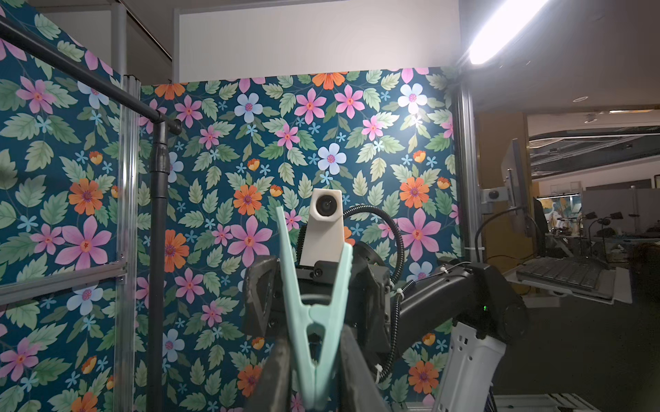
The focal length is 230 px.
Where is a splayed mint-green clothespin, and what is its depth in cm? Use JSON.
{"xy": [315, 318], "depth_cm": 8.5}
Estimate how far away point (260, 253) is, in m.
0.694
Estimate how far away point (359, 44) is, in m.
0.755
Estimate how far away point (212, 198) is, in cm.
70.3
